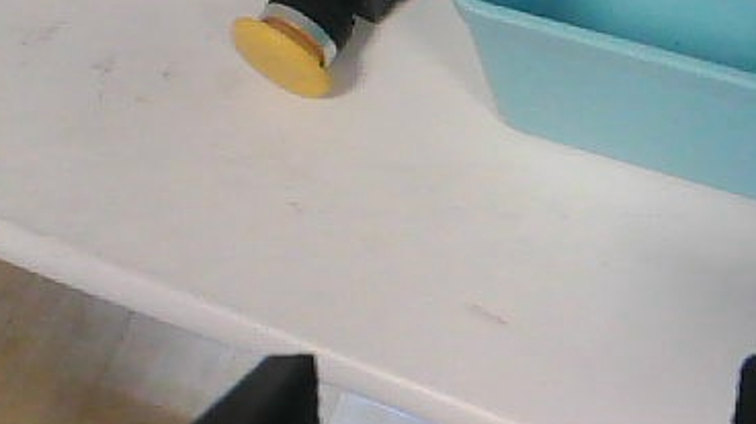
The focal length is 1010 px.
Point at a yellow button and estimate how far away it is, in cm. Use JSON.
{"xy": [277, 50], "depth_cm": 34.0}
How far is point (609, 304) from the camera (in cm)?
34.1
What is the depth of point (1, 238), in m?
0.350
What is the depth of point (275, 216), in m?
0.351
